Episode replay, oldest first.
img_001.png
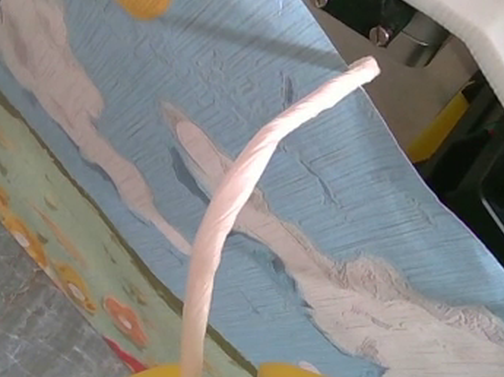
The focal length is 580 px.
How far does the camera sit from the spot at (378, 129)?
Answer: 122 mm
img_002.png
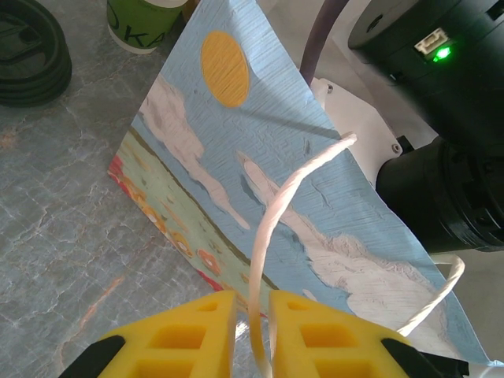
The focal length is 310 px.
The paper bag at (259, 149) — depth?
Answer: 143 mm
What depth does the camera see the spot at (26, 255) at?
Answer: 273 mm
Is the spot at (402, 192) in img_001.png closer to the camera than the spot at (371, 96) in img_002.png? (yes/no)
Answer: Yes
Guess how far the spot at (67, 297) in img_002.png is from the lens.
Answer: 282 mm
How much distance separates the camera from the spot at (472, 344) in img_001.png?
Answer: 145 mm
